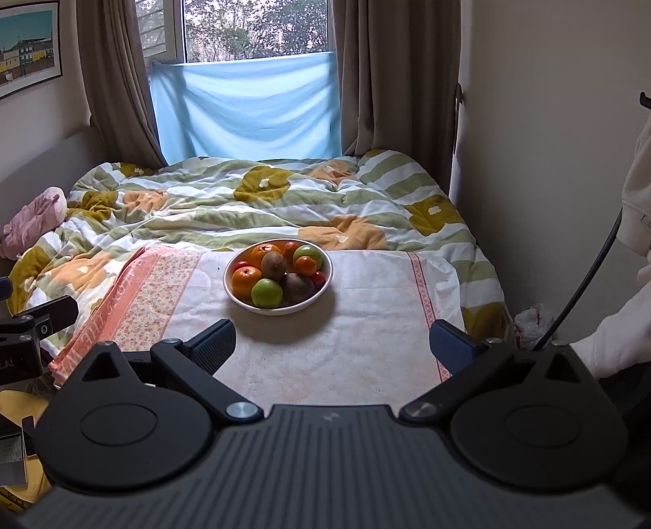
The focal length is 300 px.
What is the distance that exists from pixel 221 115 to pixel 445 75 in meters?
1.285

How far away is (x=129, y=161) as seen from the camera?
156.4cm

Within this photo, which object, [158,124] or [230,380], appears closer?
[230,380]

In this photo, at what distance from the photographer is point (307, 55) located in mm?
1423

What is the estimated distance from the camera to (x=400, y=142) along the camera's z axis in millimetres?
1442

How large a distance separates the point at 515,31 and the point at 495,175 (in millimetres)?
626

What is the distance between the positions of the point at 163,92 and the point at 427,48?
5.056 feet

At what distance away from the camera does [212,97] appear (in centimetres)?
154.6

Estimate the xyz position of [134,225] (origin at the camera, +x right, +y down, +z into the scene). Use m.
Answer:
(-0.834, -0.105, 1.103)

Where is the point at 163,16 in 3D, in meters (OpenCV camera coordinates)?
(-0.999, -1.410, 1.210)

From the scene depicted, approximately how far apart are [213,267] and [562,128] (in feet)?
3.363

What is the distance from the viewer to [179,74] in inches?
56.70

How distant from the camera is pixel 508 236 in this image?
1.039 metres

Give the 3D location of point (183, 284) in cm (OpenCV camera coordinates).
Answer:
(-29.7, 7.0, 56.6)

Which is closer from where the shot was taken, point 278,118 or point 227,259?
point 227,259

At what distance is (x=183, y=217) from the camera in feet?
3.583

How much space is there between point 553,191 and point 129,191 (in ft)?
5.755

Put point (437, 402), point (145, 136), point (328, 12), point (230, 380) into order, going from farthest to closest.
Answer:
point (145, 136) > point (328, 12) > point (230, 380) > point (437, 402)

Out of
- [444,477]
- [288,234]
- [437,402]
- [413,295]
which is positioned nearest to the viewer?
[444,477]

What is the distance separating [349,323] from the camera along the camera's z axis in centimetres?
49.1

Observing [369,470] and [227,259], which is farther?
[227,259]

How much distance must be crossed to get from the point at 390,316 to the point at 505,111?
3.294 feet

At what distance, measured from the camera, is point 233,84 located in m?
1.511
